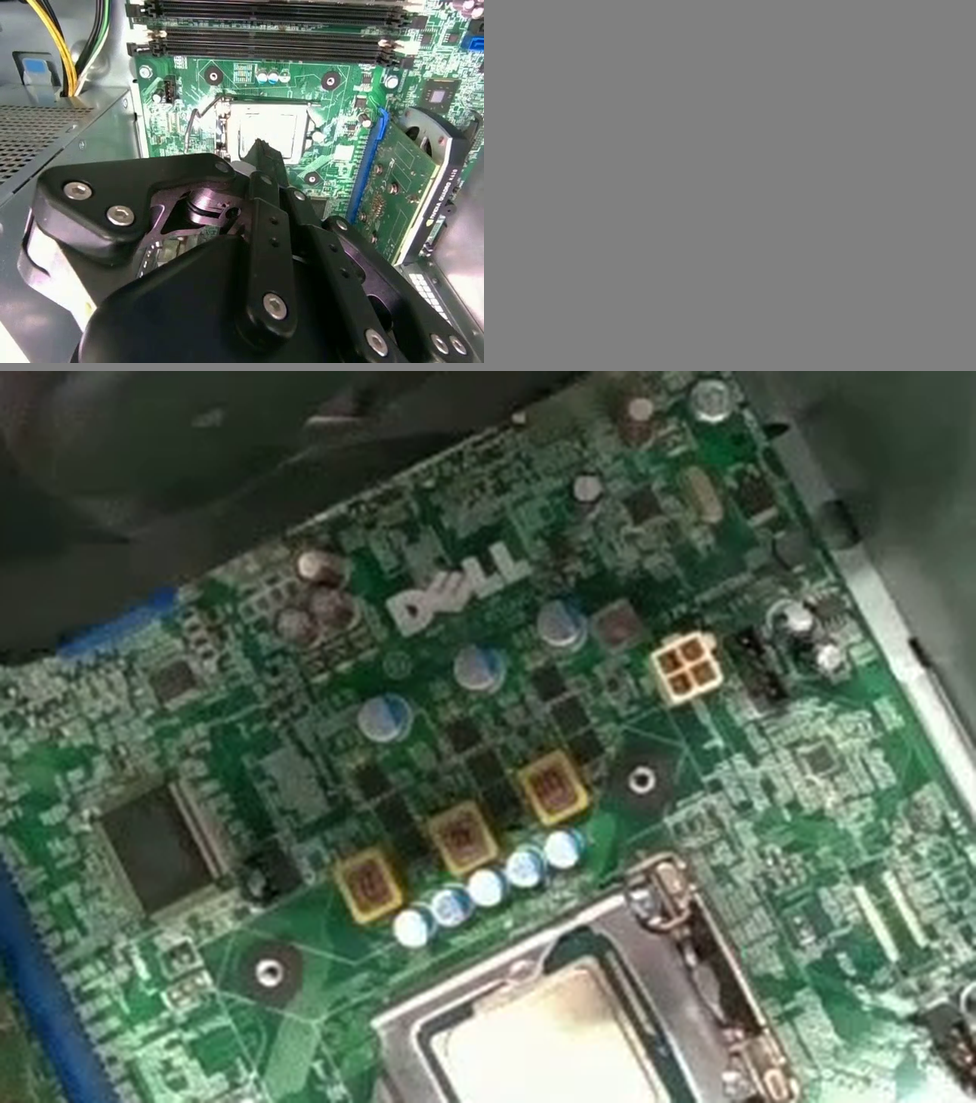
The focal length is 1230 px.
<question>Range to the cpu seen at 554,1074?</question>
<answer>8.5 inches</answer>
<question>Range to pixel 430,770?</question>
<answer>8.8 inches</answer>
<question>Range to pixel 165,755?</question>
<answer>8.9 inches</answer>
<question>Range to pixel 813,616?</question>
<answer>8.6 inches</answer>
